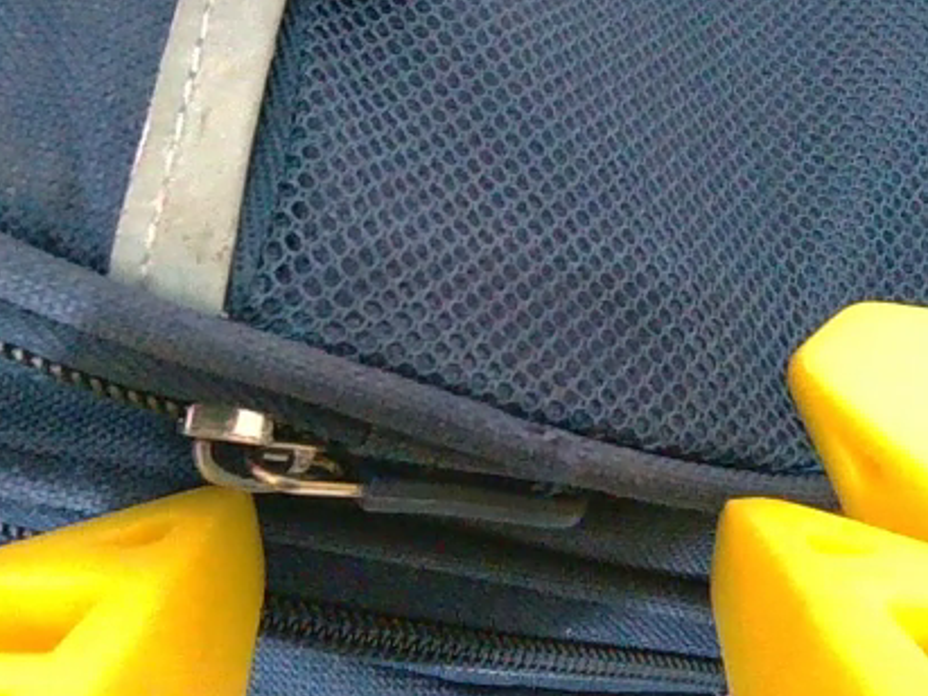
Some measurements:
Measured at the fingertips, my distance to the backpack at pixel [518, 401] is 1.7 cm.
